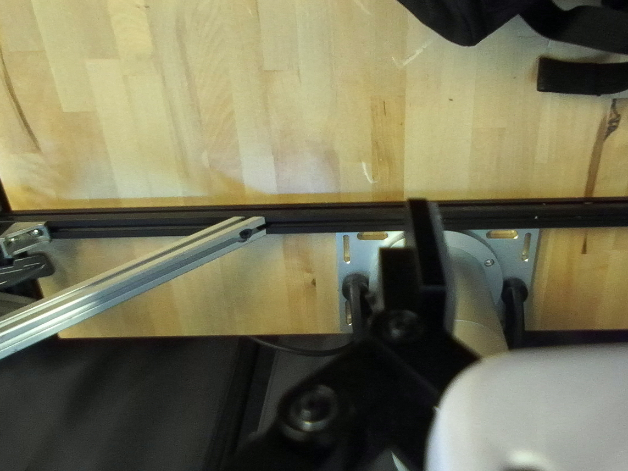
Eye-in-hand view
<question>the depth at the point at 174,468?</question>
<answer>Somewhere near 36.7 in.</answer>
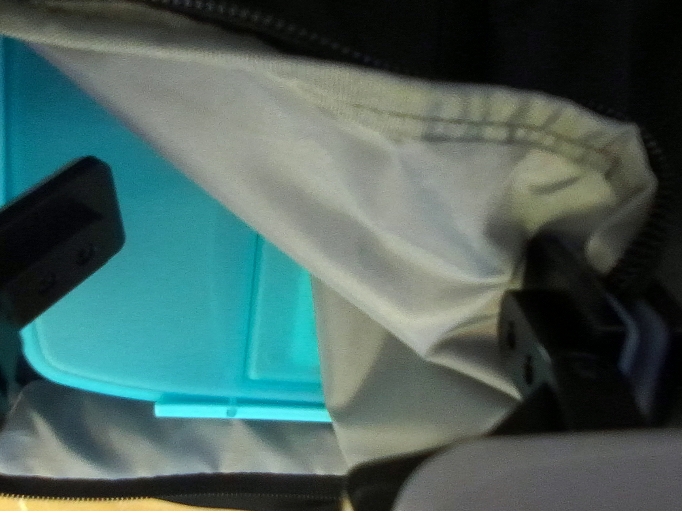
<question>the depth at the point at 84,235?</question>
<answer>Somewhere near 6.7 in.</answer>
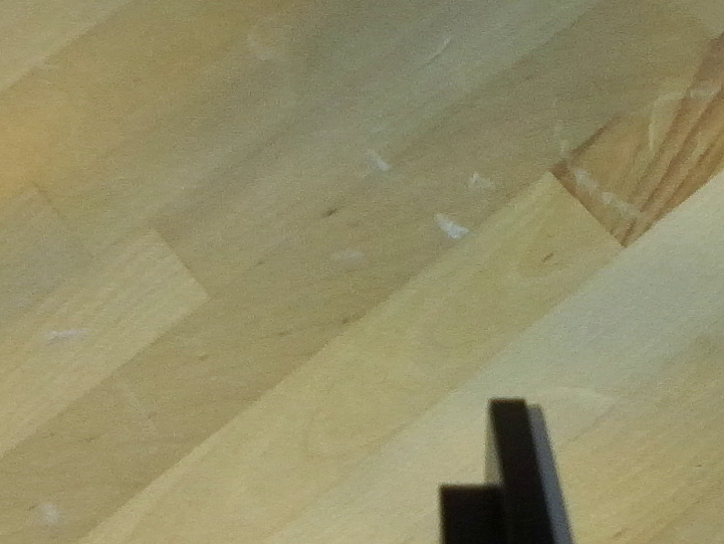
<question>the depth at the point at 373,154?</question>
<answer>Somewhere near 10.8 in.</answer>
